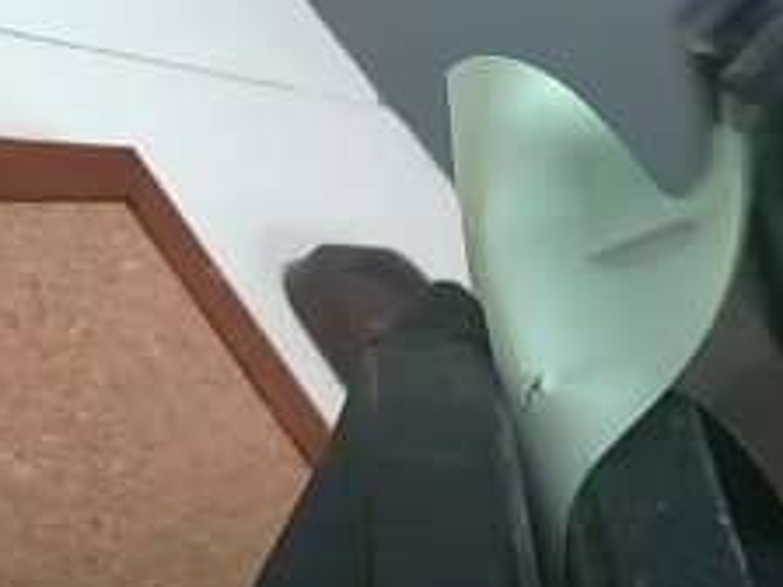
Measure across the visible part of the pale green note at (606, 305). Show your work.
Actual size ≈ 1.5 cm
Edge pixels: (488, 319), (724, 292)
Size in pixels = √((724 - 488)² + (319 - 292)²) = 238 px
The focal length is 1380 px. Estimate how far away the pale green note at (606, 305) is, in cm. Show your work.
Depth = focal length · actual size / size in pixels = 1380 · 1.5 / 238 = 8.7 cm
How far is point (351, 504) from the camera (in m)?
0.070
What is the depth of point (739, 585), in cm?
6.5
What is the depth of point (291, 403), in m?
0.338
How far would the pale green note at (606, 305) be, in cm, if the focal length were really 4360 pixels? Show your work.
Depth = focal length · actual size / size in pixels = 4360 · 1.5 / 238 = 27.5 cm
